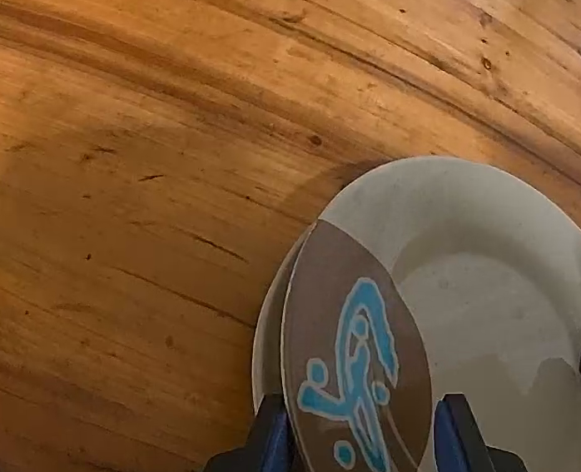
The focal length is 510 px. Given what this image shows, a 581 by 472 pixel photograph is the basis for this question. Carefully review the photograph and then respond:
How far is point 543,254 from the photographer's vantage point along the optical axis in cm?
17.6

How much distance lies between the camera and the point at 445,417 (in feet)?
0.341

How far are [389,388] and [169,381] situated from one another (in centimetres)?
6.6

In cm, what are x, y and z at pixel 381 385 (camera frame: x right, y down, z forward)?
(2.4, 4.0, 13.2)

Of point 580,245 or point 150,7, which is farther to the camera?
point 150,7

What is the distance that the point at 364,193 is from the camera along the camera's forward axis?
0.500 feet

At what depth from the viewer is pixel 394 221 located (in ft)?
0.516

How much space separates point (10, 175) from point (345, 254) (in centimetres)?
12.3

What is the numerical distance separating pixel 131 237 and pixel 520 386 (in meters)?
0.140

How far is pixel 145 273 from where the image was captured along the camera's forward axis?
0.538 ft

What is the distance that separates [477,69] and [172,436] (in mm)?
266

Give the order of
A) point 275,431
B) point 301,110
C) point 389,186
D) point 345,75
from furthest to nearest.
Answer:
point 345,75
point 301,110
point 389,186
point 275,431

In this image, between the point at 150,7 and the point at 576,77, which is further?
the point at 576,77

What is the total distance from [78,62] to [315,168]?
0.374ft

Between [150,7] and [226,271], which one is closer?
[226,271]

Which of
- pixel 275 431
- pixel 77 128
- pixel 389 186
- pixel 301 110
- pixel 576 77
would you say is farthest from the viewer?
pixel 576 77

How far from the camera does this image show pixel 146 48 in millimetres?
213

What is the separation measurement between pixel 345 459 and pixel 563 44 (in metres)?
0.398

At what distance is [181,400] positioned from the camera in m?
0.147

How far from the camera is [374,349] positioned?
136 mm

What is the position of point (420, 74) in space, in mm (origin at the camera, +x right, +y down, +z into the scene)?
(69, -90, 265)

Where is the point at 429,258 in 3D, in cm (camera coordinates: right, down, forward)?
(4.5, 0.7, 16.2)

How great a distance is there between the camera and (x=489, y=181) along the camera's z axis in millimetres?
176
